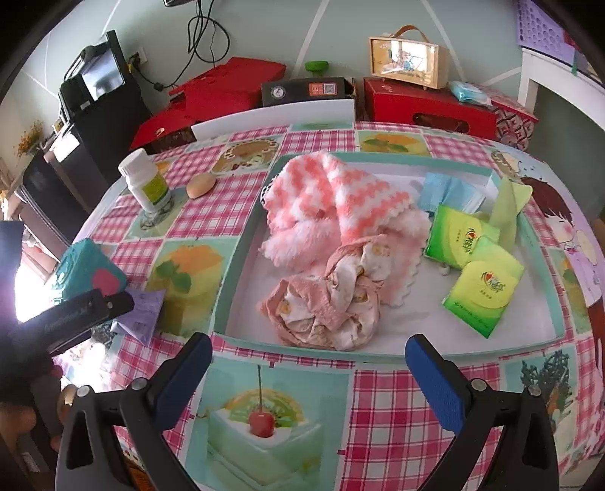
Estimate how far from the lens the pink-and-white fluffy cloth is. A rough figure will do. Reply in plain English. It may not be in the frame, in which case answer "not visible". -> About 18cm from the camera.
Out of the surface at <228, 308> and the surface at <426, 125>, which one is the farther away? Reply in plain English. -> It would be the surface at <426, 125>.
Do you have the tray in sight? -> yep
From where this photo was taken, how far away is the surface at <422, 189>? A rough figure will do. Reply in plain English. -> 22cm.
how far away is the crumpled pink garment at <329, 306> from the camera in this shot
A rough figure will do. Reply in plain English. It may not be in the frame, in which case answer "not visible". -> About 15cm.
